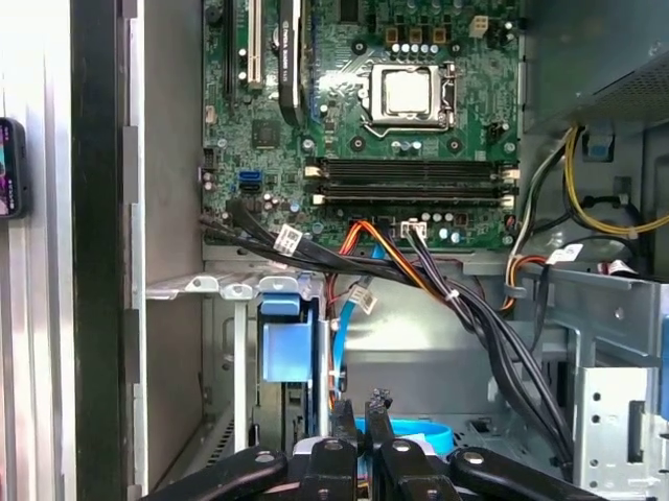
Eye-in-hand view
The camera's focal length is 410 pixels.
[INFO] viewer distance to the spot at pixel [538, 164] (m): 0.33
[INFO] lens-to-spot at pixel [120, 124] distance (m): 0.17
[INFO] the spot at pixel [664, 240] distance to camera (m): 0.31
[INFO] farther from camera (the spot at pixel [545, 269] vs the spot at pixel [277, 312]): spot at pixel [545, 269]
